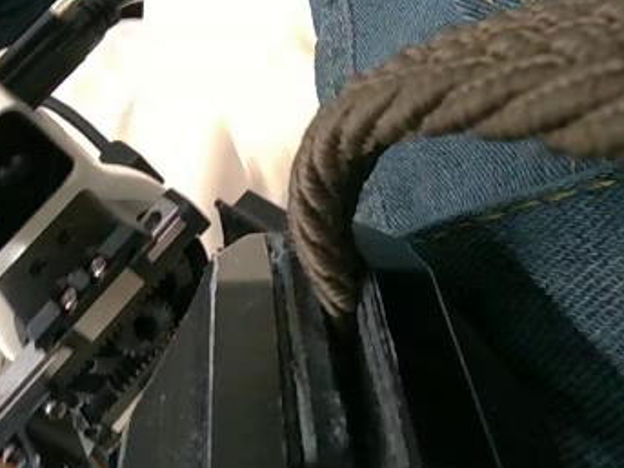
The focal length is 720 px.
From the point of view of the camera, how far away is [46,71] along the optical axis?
153mm

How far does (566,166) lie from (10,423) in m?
0.147

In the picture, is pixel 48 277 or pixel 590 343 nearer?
pixel 590 343

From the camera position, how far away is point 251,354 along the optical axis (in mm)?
65

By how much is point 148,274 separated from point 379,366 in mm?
116

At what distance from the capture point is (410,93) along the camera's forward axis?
0.215 ft

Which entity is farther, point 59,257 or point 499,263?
point 59,257

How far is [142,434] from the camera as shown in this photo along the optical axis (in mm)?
62

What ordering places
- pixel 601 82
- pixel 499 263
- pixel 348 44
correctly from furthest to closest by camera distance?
pixel 348 44 → pixel 499 263 → pixel 601 82

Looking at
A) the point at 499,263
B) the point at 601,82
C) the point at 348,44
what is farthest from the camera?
the point at 348,44

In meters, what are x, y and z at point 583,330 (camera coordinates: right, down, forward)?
(0.031, 0.011, 0.084)

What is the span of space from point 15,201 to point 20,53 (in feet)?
0.109

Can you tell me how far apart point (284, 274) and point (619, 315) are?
3.7cm

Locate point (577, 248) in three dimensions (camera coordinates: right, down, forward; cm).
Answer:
(3.0, 0.2, 8.3)

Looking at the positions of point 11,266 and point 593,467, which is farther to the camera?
point 11,266

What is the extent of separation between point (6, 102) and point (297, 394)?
0.356 feet

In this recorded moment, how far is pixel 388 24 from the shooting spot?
0.129 m

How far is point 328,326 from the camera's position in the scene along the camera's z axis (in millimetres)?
72

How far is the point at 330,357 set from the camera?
6.8 cm

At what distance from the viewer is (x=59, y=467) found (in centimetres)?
19.0

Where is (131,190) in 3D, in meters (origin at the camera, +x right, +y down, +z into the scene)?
(-0.046, -0.011, 0.177)

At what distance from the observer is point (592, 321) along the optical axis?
0.083 meters
